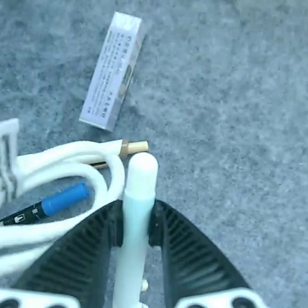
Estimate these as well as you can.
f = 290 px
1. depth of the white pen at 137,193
Roughly 11.7 cm.
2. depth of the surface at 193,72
Roughly 16.3 cm.
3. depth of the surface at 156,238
Roughly 11.6 cm.
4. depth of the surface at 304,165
Roughly 15.8 cm.
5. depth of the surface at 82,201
Roughly 16.7 cm.
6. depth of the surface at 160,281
Roughly 16.4 cm.
